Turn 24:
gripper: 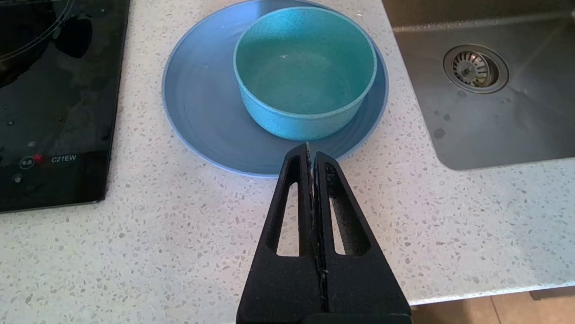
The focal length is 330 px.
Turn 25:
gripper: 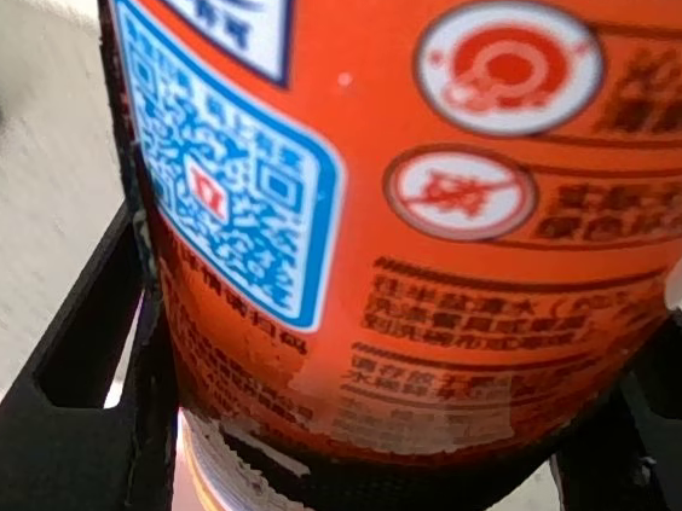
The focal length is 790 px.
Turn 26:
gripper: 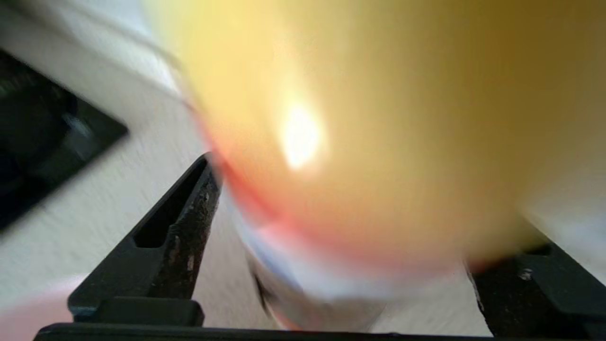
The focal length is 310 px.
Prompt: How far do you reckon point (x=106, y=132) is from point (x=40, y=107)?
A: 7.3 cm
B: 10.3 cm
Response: A

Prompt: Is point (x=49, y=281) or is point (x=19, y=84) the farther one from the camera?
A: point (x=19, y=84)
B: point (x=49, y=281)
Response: A

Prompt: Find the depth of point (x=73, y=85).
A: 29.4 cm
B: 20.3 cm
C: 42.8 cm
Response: A

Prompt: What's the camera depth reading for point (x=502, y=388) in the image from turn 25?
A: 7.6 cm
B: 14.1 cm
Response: A

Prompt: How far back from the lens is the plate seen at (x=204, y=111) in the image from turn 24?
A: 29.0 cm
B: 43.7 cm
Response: A

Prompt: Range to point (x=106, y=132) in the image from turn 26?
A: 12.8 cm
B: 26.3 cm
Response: B

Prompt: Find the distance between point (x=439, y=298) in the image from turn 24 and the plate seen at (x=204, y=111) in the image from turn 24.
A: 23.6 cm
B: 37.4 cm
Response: A

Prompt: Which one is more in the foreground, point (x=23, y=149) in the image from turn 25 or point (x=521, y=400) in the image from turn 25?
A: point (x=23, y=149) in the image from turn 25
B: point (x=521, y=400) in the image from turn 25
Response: B

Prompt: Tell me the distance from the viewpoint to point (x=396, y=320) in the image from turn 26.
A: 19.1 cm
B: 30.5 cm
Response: A

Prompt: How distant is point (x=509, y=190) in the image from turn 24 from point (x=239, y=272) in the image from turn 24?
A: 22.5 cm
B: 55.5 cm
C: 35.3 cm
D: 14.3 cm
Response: A

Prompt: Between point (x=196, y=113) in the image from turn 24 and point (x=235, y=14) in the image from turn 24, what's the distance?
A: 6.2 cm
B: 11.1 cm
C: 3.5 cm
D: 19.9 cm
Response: B

